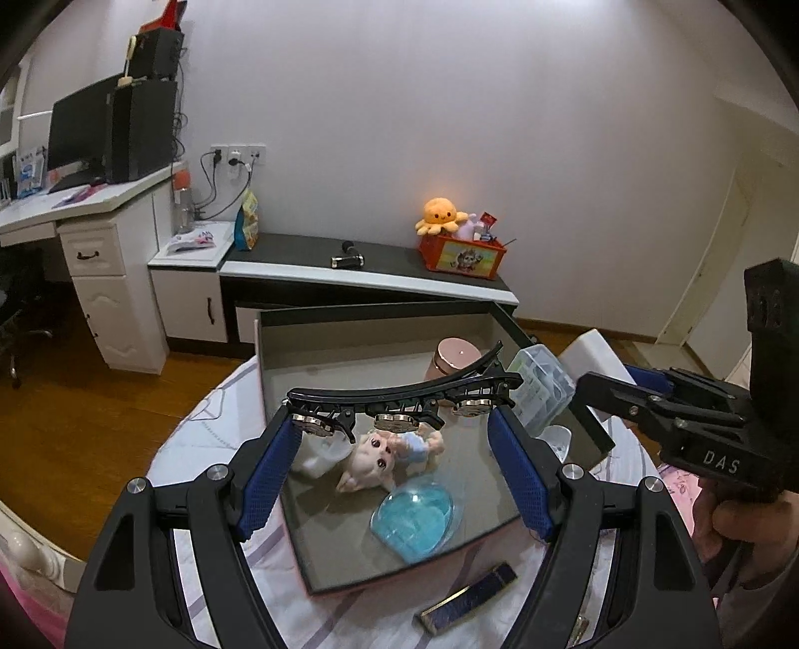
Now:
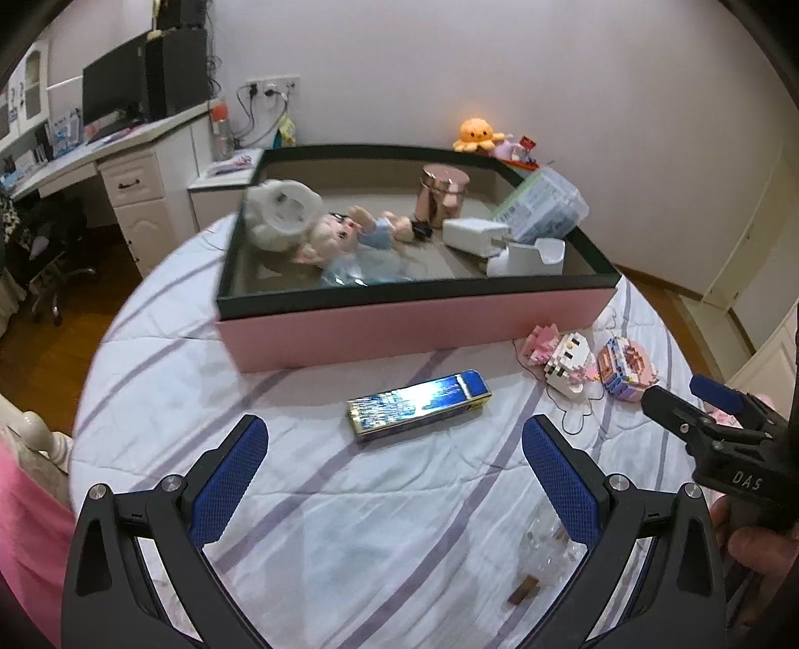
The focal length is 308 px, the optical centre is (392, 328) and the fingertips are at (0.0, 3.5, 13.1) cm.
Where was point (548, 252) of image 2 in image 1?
[555, 441]
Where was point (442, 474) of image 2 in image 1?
[489, 637]
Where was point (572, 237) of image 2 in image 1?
[575, 410]
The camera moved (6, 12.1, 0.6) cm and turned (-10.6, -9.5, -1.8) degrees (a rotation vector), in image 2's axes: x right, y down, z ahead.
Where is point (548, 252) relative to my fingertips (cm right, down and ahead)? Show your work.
Same point in image 1: (555, 441)
Lens distortion: too large to triangulate
Estimated depth ~ 21.1 cm
Right of the camera ~ 12.0 cm
Down from the camera ~ -5.8 cm
Offset = (right, down, depth) - fingertips = (12.0, -5.8, 21.1) - (0.0, 3.5, 13.1) = (12.0, -9.3, 8.0) cm
Between the fingers? no
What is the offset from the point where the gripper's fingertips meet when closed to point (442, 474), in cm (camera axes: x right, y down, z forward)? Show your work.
Same point in image 1: (489, 637)
Lens distortion: too large to triangulate
Estimated depth ~ 14.5 cm
Right of the camera ~ 2.6 cm
Down from the camera ~ 7.5 cm
Offset = (right, down, depth) - fingertips = (2.6, 7.5, 14.5) - (0.0, 3.5, 13.1) = (2.6, 4.0, 1.4) cm
Between the fingers? no
